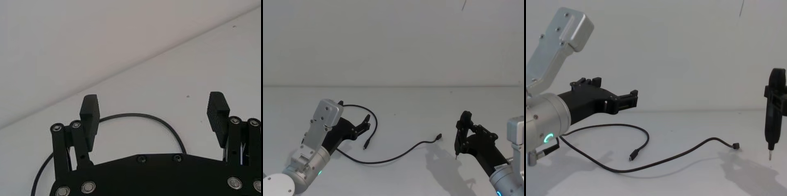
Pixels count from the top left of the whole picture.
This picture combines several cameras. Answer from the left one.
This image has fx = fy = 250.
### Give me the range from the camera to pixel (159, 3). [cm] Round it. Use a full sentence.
The distance between the lens and pixel (159, 3) is 49cm.

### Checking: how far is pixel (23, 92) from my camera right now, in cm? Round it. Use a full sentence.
The depth of pixel (23, 92) is 43cm.

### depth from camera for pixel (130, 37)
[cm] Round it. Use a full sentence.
Looking through the camera, pixel (130, 37) is about 49cm away.

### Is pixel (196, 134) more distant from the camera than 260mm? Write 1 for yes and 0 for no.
1

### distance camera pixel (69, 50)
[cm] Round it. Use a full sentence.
In this image, the depth of pixel (69, 50) is roughly 44cm.

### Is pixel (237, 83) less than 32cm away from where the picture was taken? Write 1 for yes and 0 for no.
0

